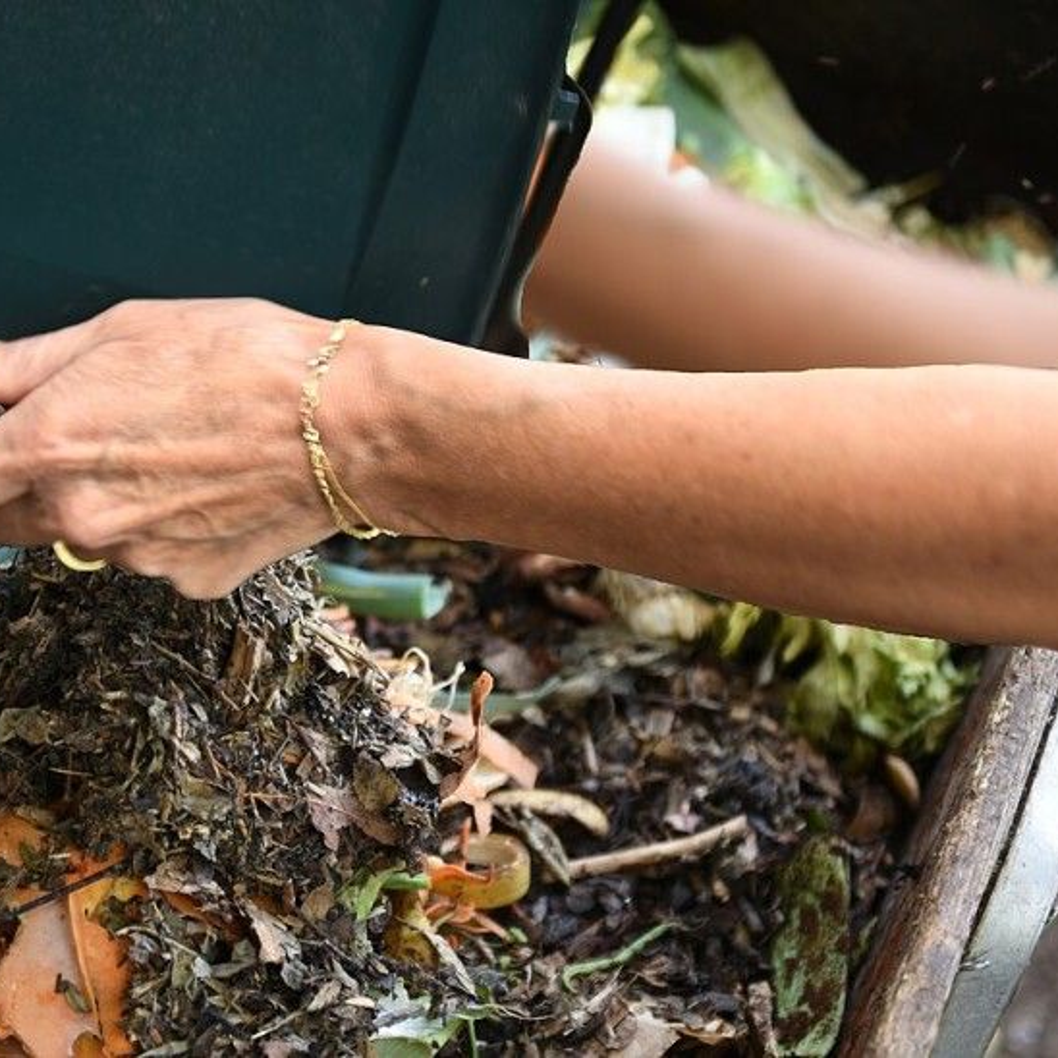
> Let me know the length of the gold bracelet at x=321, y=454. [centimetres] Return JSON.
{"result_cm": 6.3}
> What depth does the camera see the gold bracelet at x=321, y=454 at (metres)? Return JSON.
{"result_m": 0.730}
